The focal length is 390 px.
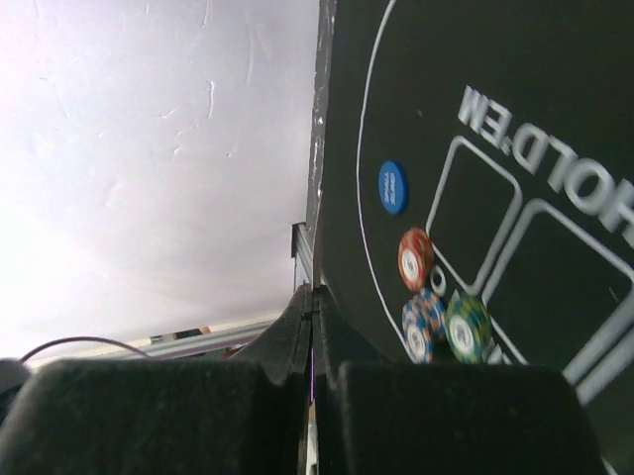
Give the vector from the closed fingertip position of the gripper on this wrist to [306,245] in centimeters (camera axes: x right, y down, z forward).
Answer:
(-2.0, -1.1, 60.2)

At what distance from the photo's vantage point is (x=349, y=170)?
1.549ft

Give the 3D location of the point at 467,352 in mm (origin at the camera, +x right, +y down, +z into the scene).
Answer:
(105, 78, 271)

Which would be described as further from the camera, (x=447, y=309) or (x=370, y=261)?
(x=370, y=261)

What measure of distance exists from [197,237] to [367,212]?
1.365ft

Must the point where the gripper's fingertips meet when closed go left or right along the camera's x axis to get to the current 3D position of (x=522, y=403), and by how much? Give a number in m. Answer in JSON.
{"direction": "right", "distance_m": 0.018}

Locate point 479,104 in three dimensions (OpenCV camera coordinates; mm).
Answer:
(102, -86, 242)

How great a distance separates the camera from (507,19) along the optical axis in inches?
8.34

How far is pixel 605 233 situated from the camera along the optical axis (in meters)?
0.176

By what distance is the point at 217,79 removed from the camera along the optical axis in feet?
1.832

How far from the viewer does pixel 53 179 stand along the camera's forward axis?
0.586m

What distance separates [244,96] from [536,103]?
0.469 meters

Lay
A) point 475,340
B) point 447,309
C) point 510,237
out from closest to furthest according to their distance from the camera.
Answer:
point 510,237 < point 475,340 < point 447,309

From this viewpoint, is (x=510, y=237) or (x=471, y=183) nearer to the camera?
(x=510, y=237)

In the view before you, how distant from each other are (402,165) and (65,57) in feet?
1.481

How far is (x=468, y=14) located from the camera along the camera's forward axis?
240mm

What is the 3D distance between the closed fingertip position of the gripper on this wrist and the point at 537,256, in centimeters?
14.2

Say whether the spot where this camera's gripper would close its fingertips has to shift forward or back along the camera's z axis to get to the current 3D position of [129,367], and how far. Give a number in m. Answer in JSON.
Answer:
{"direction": "back", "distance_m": 0.115}

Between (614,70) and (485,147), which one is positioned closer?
(614,70)

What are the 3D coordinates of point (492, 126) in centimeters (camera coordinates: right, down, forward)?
(10.7, -7.0, 23.5)

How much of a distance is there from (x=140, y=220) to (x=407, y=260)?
1.718 ft

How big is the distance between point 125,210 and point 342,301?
1.305ft

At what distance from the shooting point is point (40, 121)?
0.527 meters

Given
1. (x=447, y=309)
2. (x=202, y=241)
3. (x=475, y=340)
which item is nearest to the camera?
(x=475, y=340)

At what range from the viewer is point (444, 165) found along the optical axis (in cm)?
28.7

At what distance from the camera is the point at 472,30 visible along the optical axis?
9.39 inches

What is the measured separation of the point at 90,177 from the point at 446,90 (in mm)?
552
